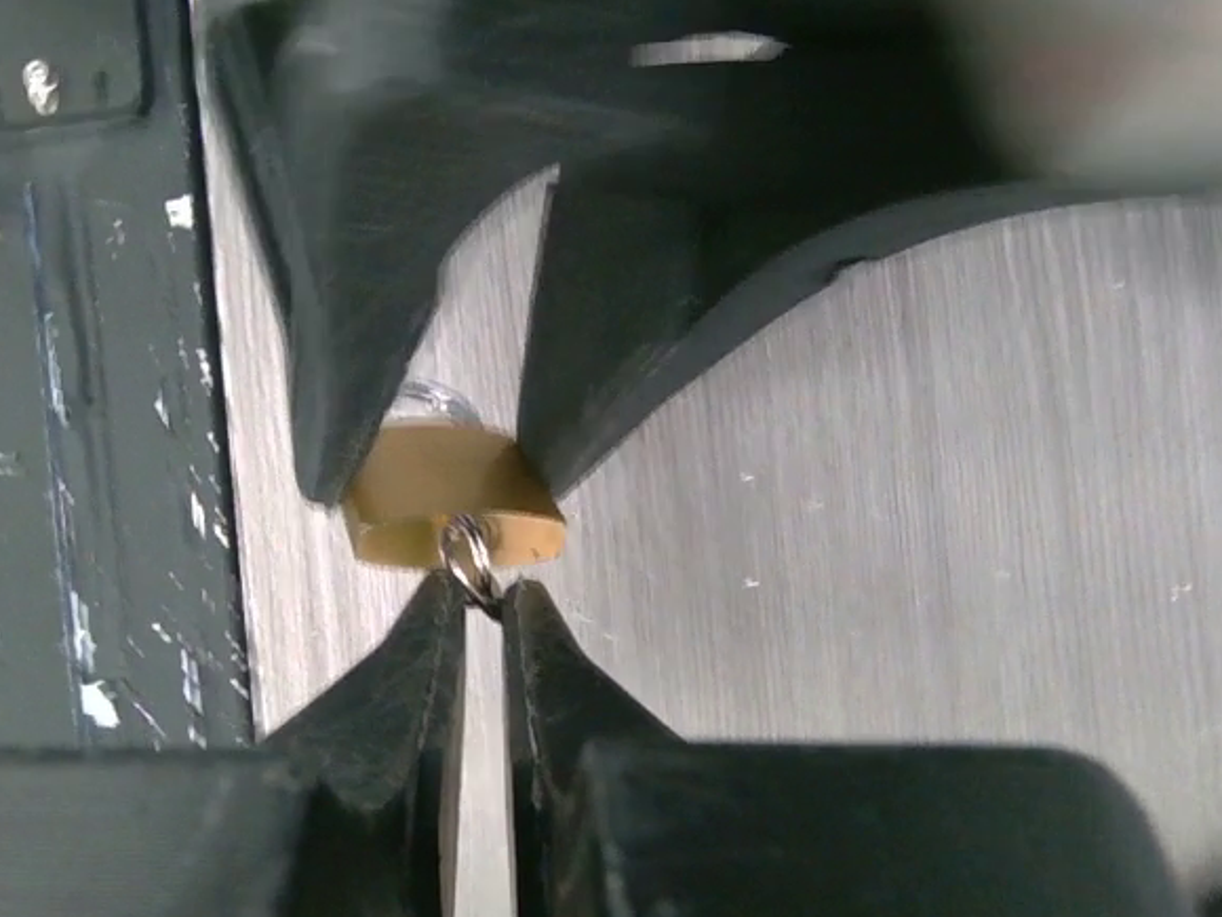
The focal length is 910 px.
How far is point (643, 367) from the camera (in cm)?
13.2
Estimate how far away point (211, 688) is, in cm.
32.2
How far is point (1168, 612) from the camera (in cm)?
27.9
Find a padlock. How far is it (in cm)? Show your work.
Location: (447, 469)
Endpoints: (348, 493), (548, 493)
Apparent size = 548 - 348 = 200 px
Actual size ~ 3.4 cm
Distance from the camera = focal length * actual size / apparent size = 910 * 3.4 / 200 = 15.5 cm
